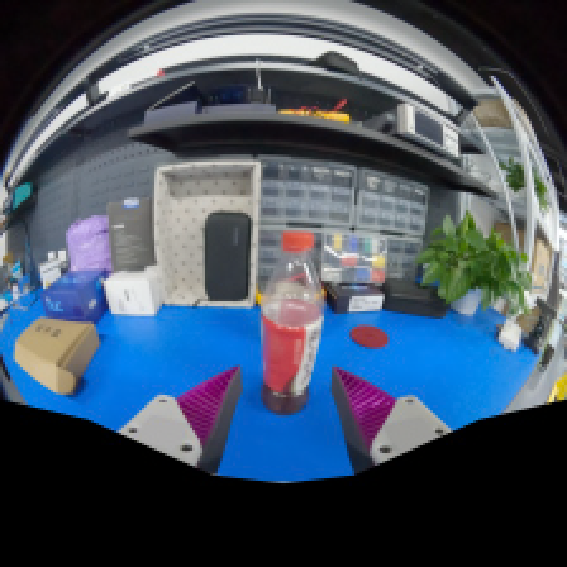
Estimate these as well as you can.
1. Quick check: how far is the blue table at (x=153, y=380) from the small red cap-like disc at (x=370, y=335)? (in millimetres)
~436 mm
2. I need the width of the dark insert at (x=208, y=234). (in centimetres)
~10.2 cm
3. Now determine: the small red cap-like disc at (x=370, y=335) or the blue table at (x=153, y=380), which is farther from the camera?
the small red cap-like disc
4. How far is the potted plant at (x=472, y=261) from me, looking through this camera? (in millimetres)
~396 mm
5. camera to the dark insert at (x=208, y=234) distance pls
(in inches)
~18.6 in
